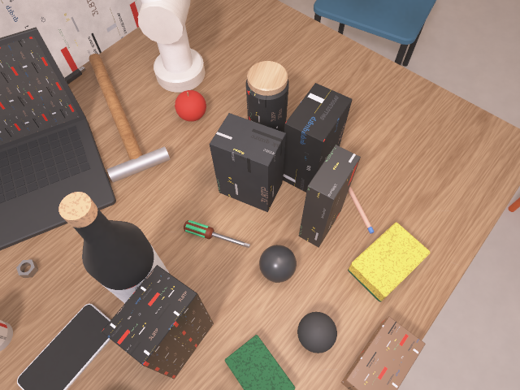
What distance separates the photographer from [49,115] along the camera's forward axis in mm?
765

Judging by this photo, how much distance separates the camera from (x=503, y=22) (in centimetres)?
230.4

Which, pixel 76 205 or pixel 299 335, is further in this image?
pixel 299 335

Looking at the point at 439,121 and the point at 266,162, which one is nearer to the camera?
the point at 266,162

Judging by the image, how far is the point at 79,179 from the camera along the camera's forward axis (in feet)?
2.412

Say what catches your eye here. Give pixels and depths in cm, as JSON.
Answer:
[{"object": "phone", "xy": [67, 353], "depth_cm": 59.7}, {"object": "box", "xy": [313, 133], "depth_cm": 59.3}]

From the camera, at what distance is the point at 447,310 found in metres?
1.537

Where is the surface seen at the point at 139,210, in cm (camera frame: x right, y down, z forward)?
(-21.2, 2.6, 71.8)

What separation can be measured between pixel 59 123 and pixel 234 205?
381 millimetres

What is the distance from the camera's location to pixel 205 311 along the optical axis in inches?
21.48

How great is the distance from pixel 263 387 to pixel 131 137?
491 mm

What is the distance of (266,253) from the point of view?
2.048 ft

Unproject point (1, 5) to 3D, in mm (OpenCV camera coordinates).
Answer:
(-506, -371, 798)

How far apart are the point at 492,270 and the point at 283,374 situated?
54.01 inches

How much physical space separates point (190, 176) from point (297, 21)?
47.4 cm

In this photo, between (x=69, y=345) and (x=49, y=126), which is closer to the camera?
(x=69, y=345)

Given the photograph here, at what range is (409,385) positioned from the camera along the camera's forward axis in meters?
1.416

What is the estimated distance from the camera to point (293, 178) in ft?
2.346
